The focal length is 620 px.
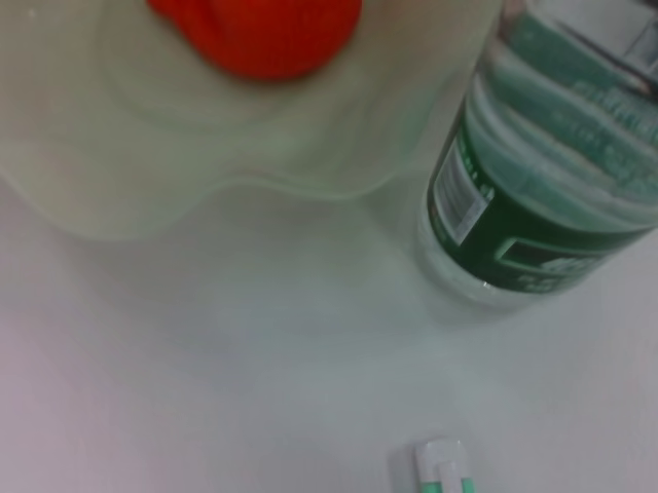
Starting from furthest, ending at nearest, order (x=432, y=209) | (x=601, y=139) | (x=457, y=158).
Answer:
(x=432, y=209), (x=457, y=158), (x=601, y=139)

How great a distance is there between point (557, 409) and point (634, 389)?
0.090 ft

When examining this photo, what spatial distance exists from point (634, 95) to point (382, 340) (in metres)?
0.125

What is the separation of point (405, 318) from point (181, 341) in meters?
0.078

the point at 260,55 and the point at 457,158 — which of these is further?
the point at 260,55

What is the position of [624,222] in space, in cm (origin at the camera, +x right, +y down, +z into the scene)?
(6.8, -0.6, 14.2)

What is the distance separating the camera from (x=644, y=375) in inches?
8.43

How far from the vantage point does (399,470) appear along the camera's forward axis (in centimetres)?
20.3

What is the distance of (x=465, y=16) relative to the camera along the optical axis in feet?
0.841

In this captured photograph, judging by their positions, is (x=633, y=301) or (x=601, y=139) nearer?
(x=601, y=139)

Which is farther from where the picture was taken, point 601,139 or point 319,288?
point 319,288

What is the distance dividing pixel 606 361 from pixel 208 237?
146 millimetres

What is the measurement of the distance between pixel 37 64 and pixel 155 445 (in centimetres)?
15.6

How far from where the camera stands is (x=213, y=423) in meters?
0.208

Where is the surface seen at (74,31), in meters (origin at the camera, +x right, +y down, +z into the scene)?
(-0.101, -0.089, 0.258)

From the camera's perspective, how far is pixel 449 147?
0.567 ft

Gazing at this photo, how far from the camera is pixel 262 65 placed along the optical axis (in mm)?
236

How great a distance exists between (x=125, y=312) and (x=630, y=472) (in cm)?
17.6

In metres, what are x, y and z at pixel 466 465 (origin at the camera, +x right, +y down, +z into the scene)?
(0.046, 0.070, 0.203)

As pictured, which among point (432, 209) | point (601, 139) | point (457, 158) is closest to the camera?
point (601, 139)

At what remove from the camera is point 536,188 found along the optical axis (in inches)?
5.57

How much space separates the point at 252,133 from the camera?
24.5 cm

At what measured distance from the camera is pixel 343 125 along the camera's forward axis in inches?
9.67
